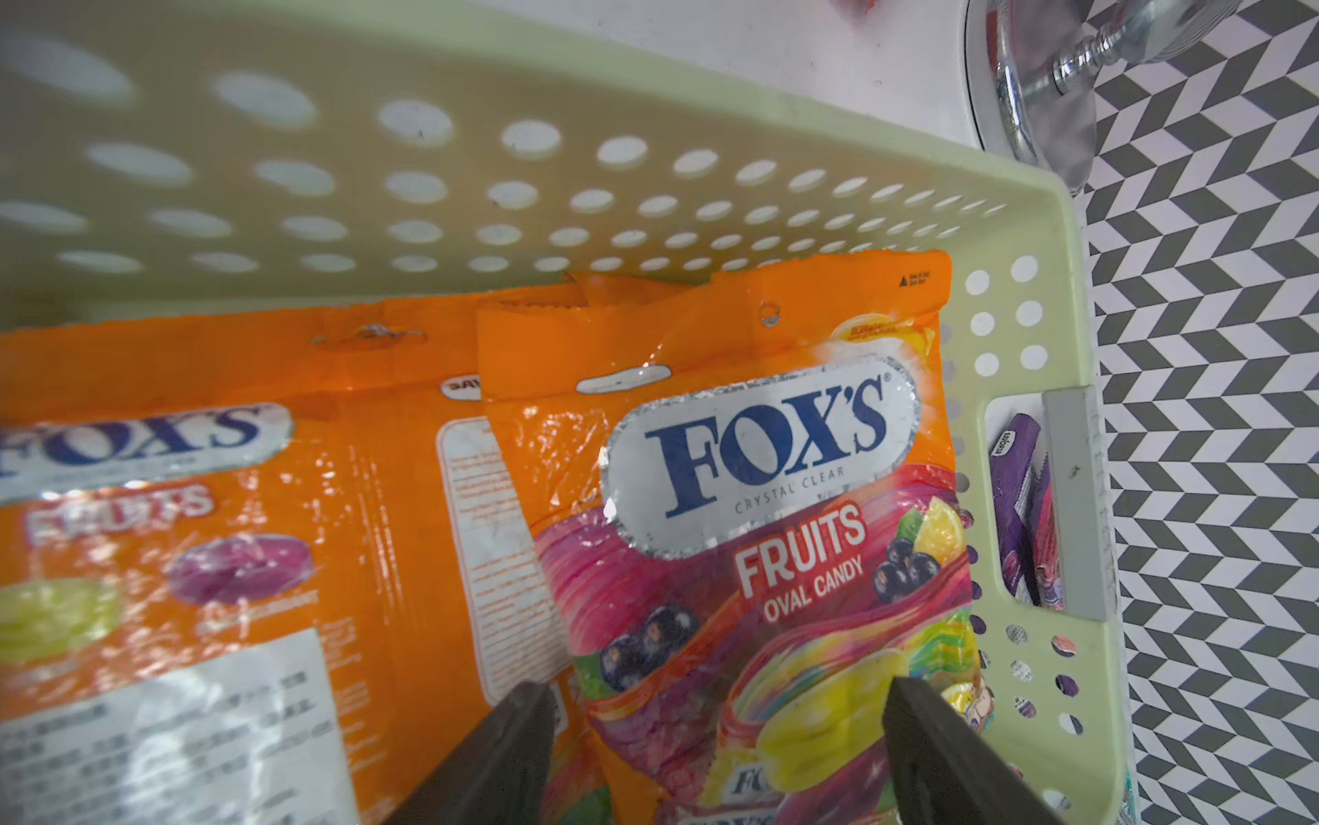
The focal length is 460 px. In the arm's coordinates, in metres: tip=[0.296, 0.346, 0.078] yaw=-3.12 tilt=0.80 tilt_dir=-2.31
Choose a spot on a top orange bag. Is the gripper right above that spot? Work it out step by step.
Top orange bag: at (748, 458)
Spot straight below the gripper: (657, 670)
Offset right in the picture ≈ 0.023 m
Offset up in the picture ≈ 0.047 m
Picture right, in the arm's axes = (cos(yaw), sin(yaw)) = (cos(-3.12), sin(-3.12)) = (-1.000, -0.022)
Picture up, in the arm's axes = (-sin(yaw), cos(yaw)) = (0.022, -1.000)
Move = offset right * picture right + offset up * picture up = 0.023 * (-1.000, -0.022) + 0.047 * (0.022, -1.000) = (-0.022, -0.048) m
Goal = tip + move = (0.296, 0.346) + (-0.022, -0.048) = (0.274, 0.298) m
Distance to move = sqrt((-0.022)^2 + (-0.048)^2) = 0.053 m
Lined up (within 0.02 m)? 0.053 >= 0.02, so no
